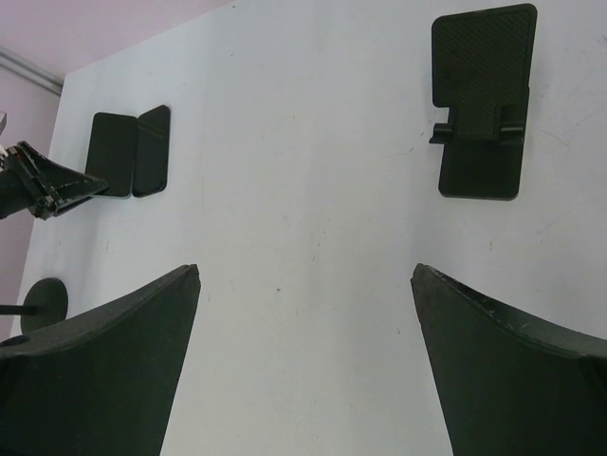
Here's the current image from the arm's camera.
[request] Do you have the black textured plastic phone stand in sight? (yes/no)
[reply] Yes
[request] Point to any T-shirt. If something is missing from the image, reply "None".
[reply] None
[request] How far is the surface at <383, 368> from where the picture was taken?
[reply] About 360 millimetres
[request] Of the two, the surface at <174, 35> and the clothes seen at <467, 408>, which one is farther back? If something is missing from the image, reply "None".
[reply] None
